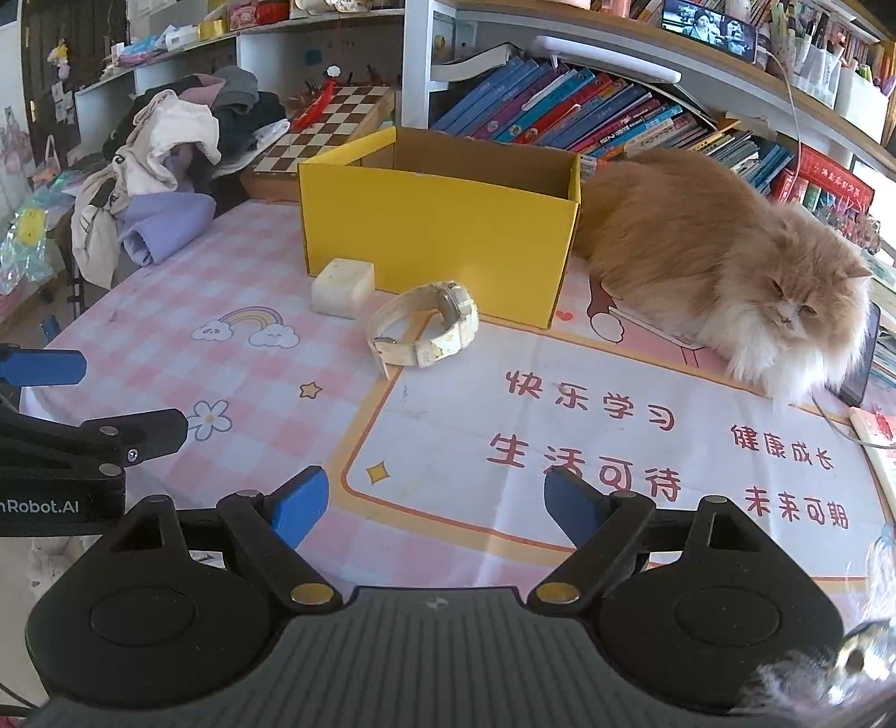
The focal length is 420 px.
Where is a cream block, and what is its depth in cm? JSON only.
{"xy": [344, 288], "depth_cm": 33.8}
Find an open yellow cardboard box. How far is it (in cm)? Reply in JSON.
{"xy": [437, 234], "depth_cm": 32.8}
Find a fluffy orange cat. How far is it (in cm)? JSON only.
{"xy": [727, 264], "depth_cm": 32.6}
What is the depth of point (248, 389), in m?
0.28
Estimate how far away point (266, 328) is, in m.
0.34
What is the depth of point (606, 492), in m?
0.24
